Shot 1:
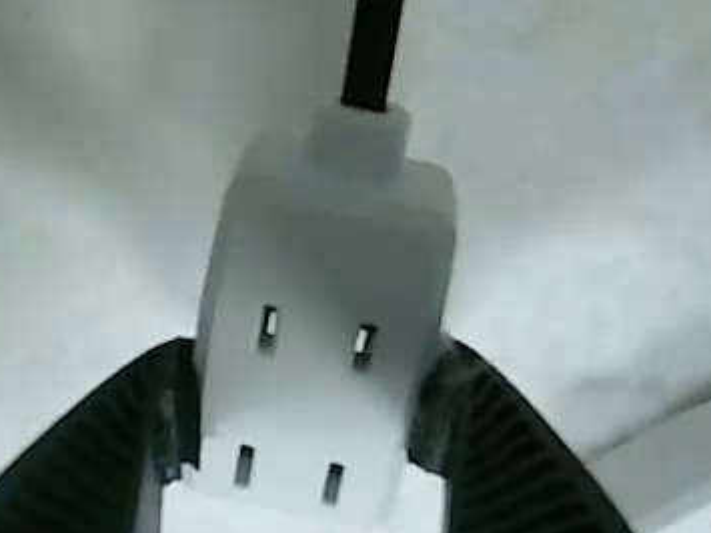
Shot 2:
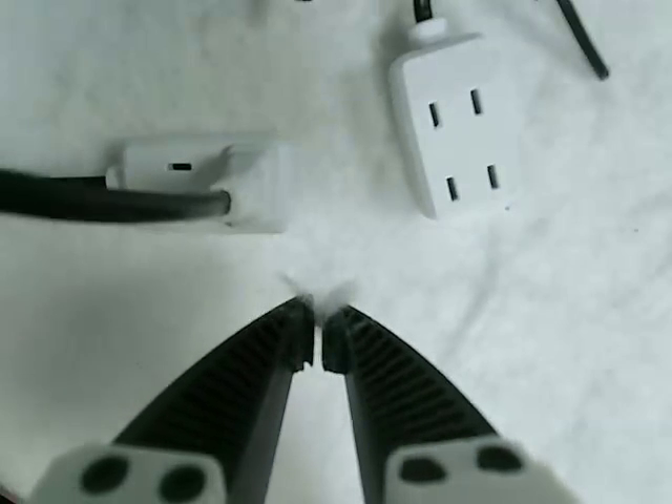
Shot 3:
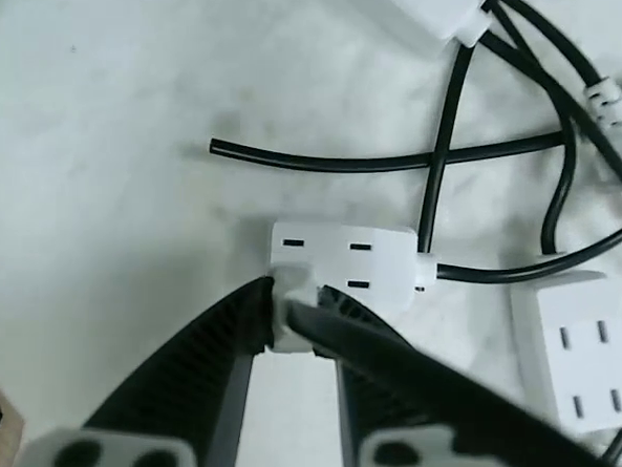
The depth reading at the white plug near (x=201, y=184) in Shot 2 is six inches.
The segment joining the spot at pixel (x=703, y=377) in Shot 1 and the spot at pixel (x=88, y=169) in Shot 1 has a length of five inches.
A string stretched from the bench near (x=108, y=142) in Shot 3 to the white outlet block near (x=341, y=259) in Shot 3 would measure four inches.
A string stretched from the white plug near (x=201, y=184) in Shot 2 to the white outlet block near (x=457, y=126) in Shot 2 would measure three inches.
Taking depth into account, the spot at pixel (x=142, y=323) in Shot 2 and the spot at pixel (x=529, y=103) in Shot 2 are six inches apart.
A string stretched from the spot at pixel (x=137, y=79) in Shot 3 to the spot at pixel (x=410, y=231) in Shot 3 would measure five inches.
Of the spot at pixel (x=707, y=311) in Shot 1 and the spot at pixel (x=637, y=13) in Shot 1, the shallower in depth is the spot at pixel (x=637, y=13) in Shot 1.
